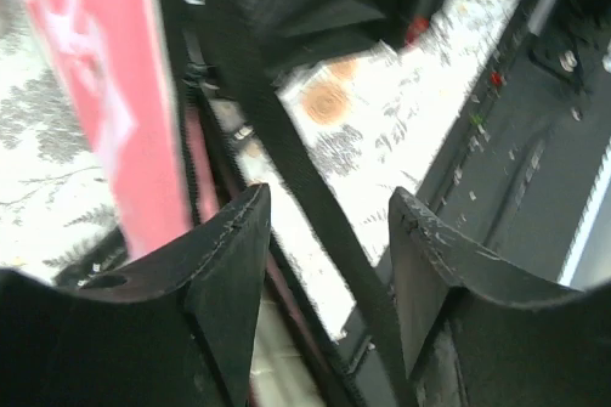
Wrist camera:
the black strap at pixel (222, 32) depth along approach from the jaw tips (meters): 0.077
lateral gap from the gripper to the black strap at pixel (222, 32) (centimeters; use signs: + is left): +4.5
